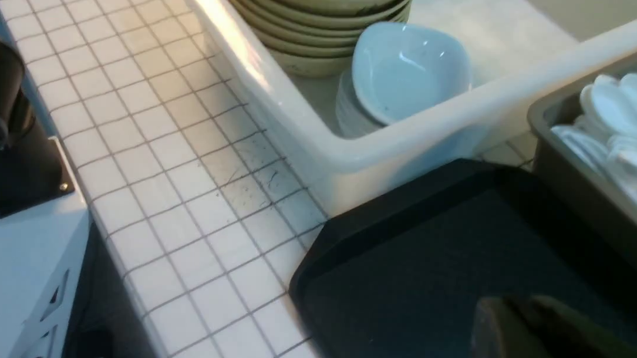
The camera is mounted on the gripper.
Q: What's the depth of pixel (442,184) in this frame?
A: It's about 51.7 centimetres away.
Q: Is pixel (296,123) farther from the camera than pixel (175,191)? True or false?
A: False
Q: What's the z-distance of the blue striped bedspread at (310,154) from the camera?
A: This image doesn't seem to have a blue striped bedspread in it.
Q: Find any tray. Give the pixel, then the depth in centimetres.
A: (406,280), 48.3 centimetres
